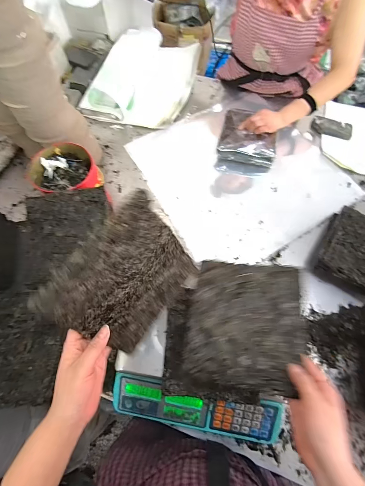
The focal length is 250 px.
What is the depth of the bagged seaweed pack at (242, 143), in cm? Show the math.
Opposite edges: (245, 110), (245, 175)
Real size ~ 22.5 cm
Apparent size = 175 - 110 = 65 px
Depth = focal length * real size / apparent size = 250 * 22.5 / 65 = 86.5 cm
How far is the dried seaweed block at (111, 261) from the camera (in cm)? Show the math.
Opposite edges: (148, 194), (35, 312)
Real size ~ 23.2 cm
Apparent size = sqrt((148 - 35)**2 + (312 - 194)**2) = 163 px
Depth = focal length * real size / apparent size = 250 * 23.2 / 163 = 35.6 cm
